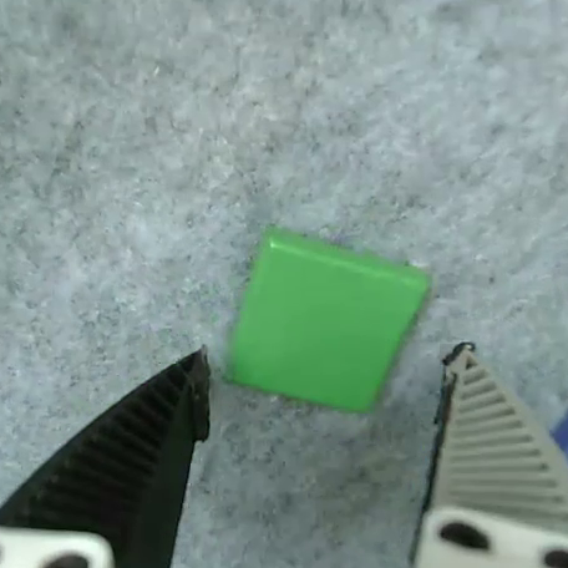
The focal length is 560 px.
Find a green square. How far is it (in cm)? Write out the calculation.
Location: (328, 314)
Edges: (244, 302), (400, 344)
Apparent span = sqrt((400 - 244)^2 + (344 - 302)^2) = 162 px
Real span ≈ 3.4 cm
Depth = focal length * real span / apparent span = 560 * 3.4 / 162 = 11.8 cm
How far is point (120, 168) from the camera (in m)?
0.114
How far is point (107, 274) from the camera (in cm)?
12.4
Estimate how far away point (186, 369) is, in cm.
12.0
